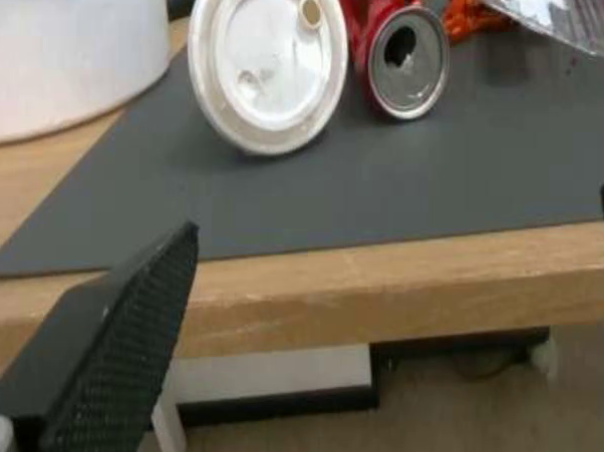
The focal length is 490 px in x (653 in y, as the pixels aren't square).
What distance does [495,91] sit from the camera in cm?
31.6

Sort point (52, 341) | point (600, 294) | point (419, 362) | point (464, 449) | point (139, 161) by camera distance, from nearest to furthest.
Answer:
1. point (52, 341)
2. point (600, 294)
3. point (139, 161)
4. point (464, 449)
5. point (419, 362)

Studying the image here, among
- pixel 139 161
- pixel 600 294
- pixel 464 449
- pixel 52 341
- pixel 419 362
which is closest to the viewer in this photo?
pixel 52 341

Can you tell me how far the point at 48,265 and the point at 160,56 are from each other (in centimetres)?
22.2

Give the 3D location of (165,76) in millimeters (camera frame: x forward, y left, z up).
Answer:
(445, 121, 101)

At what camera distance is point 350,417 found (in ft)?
3.752

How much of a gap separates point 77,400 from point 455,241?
16.1 centimetres

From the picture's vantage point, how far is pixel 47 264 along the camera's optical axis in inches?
9.55

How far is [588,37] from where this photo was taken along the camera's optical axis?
294 millimetres

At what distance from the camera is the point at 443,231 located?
0.209 metres

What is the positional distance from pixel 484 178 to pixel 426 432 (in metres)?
0.940

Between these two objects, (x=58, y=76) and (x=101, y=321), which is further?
(x=58, y=76)

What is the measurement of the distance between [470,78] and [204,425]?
102.4 centimetres

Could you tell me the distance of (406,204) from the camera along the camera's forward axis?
0.229m

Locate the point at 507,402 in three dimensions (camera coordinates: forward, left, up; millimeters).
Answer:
(1096, -471, -305)

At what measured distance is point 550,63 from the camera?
33.9cm

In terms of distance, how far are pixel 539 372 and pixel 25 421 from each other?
4.114 ft

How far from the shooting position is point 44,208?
0.288 meters

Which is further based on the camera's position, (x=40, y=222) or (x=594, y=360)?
(x=594, y=360)

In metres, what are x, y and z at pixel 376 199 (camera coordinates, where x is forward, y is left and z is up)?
(0.237, -0.037, 0.009)

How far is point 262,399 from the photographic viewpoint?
1.199m

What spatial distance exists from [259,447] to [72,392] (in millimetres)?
1119

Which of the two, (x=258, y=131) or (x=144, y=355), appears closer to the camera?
(x=144, y=355)
